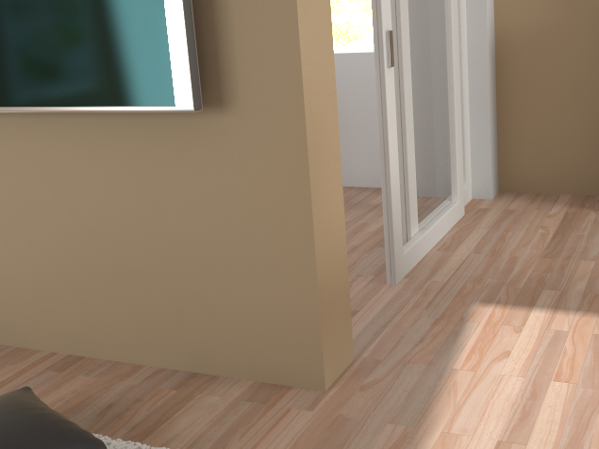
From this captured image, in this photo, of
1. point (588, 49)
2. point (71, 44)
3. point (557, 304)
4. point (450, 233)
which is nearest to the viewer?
point (71, 44)

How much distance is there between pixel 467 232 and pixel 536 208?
59 centimetres

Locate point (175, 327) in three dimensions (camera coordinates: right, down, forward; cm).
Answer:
(-44, 37, 304)

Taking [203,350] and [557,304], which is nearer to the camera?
[203,350]

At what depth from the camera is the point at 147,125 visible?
285cm

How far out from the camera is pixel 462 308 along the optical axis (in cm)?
341

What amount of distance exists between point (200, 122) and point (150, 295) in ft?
2.29

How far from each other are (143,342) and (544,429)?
1.46 meters

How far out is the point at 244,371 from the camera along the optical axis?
2.95 meters

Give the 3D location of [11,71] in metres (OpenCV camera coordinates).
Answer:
(-0.99, -0.53, 2.88)

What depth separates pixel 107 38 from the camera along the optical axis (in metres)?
2.67

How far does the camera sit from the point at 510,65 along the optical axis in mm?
4937

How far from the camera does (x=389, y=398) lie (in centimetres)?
274

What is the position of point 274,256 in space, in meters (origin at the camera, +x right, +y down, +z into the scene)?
(-0.08, 0.10, 2.77)

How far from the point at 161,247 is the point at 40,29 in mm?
843

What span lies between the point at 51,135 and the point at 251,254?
0.88 metres

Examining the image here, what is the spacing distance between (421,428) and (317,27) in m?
1.29

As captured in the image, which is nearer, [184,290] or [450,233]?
[184,290]

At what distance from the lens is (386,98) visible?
3.51 m

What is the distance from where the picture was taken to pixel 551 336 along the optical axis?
3087 mm

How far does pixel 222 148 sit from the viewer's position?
8.99ft

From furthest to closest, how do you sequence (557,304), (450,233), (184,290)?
(450,233) > (557,304) > (184,290)

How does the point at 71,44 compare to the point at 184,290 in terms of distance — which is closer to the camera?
the point at 71,44
